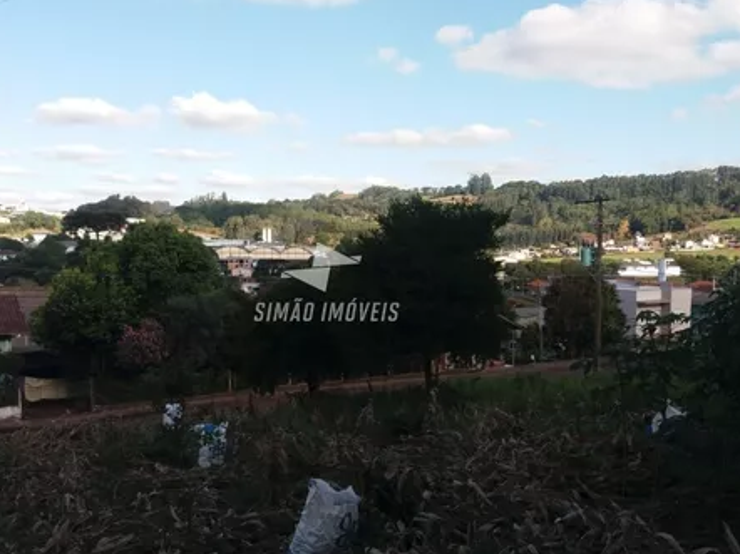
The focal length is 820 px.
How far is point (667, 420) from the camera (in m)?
4.703
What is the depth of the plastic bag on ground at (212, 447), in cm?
618.4
